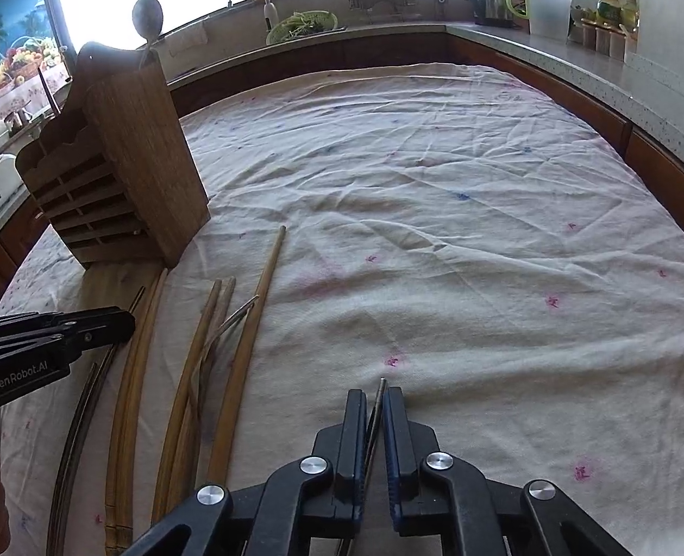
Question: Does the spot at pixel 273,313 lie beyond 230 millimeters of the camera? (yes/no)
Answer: no

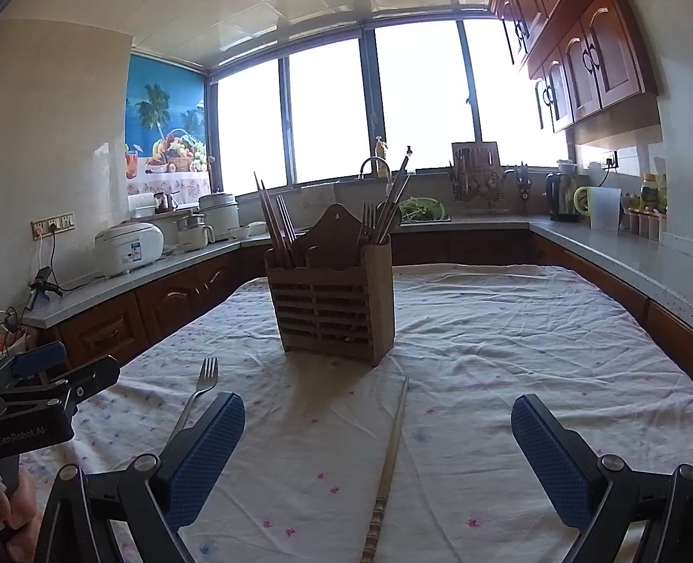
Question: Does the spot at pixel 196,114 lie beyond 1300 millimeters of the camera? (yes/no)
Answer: yes

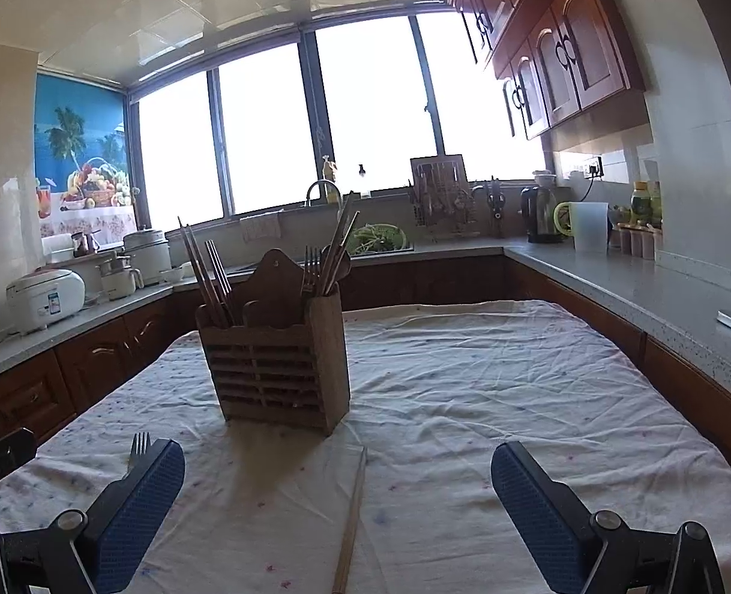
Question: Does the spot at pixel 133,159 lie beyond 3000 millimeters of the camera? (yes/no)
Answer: no

